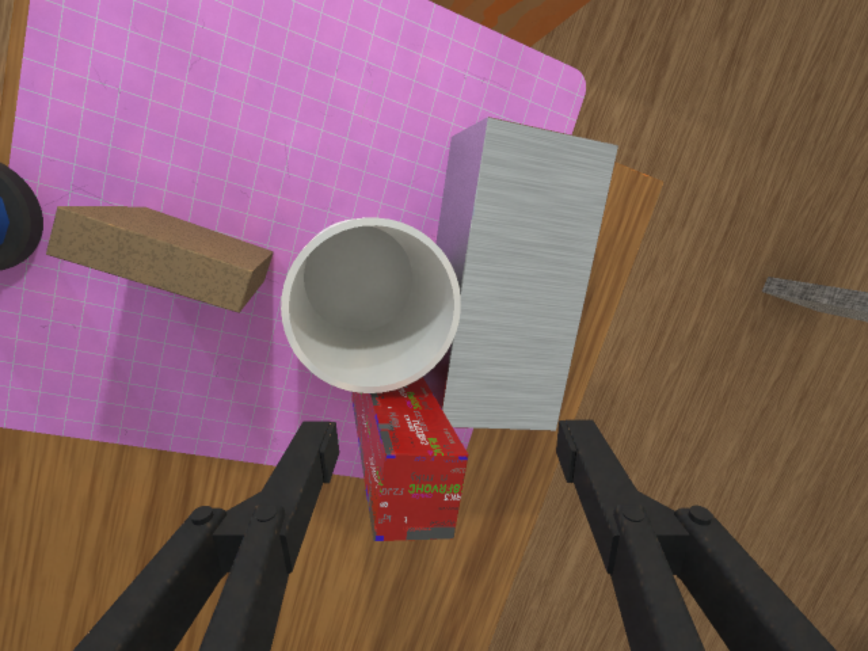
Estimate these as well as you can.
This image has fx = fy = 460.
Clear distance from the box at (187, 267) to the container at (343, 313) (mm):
20 mm
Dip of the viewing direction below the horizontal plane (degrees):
71°
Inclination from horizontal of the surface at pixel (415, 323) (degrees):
88°
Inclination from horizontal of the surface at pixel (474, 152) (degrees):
90°
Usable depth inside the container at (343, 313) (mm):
134 mm
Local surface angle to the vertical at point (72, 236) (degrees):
90°
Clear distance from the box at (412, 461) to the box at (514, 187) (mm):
15 mm
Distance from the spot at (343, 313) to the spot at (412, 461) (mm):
214 mm
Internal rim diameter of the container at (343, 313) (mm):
109 mm
